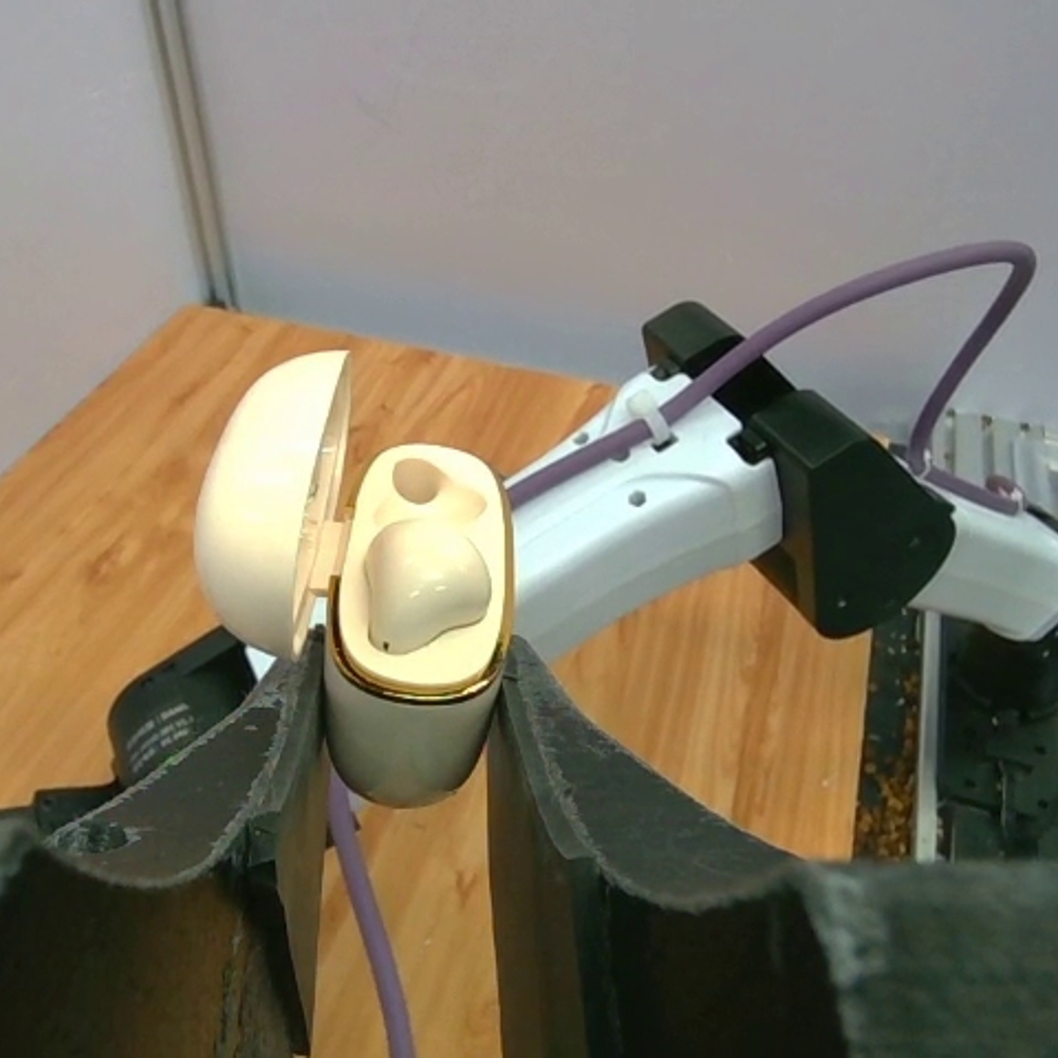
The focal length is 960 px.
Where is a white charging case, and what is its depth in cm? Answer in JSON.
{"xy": [285, 545], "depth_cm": 10.3}
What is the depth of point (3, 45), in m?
0.719
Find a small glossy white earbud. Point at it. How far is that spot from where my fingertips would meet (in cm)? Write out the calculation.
Where the fingertips would meet: pixel (413, 649), depth ≈ 14.9 cm
Small glossy white earbud: pixel (428, 574), depth ≈ 11.0 cm
Ahead = object depth - fingertip depth = 11.0 - 14.9 = -3.9 cm
Right of the fingertips ≈ 0.2 cm
Down from the fingertips ≈ -1.3 cm
Straight-line distance = sqrt(ahead^2 + right^2 + down^2) = sqrt((-3.9)^2 + 0.2^2 + (-1.3)^2) = 4.1 cm
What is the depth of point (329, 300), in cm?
102.0
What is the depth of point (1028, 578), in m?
0.460
